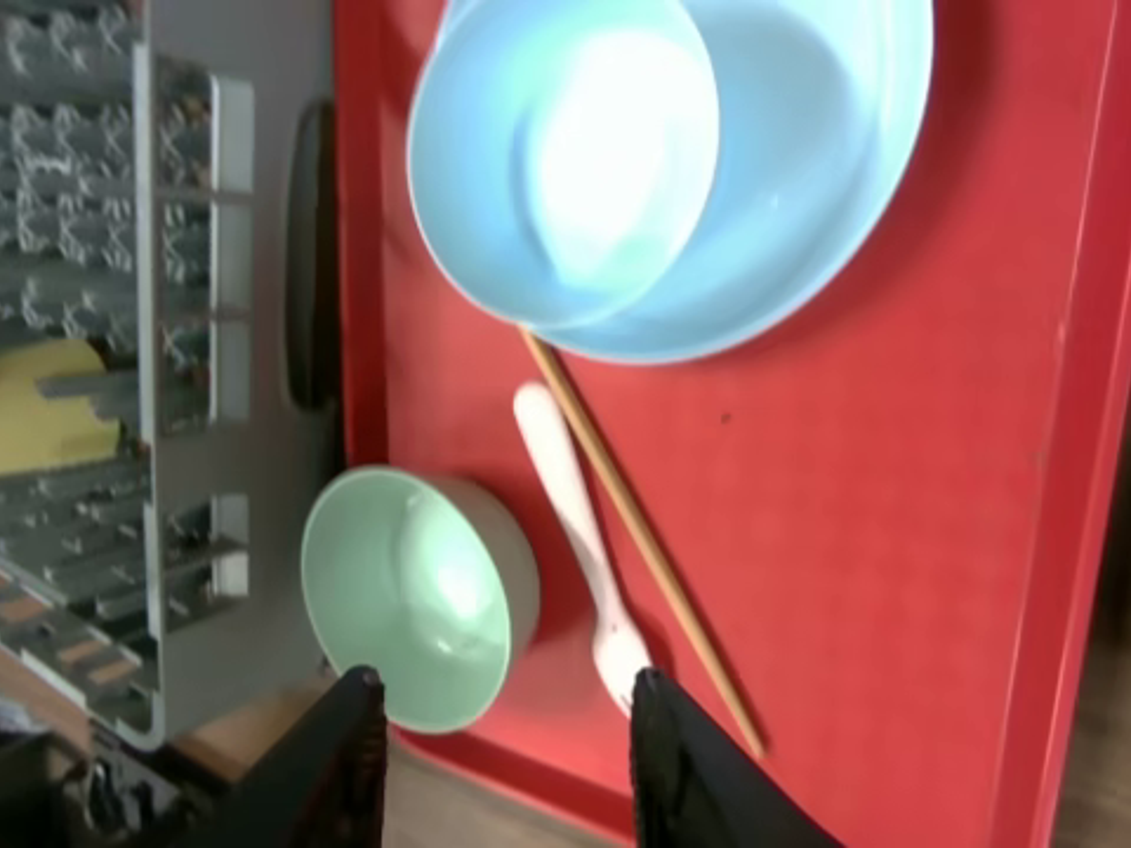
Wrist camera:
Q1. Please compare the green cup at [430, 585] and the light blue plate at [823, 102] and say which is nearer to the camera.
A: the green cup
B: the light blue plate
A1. B

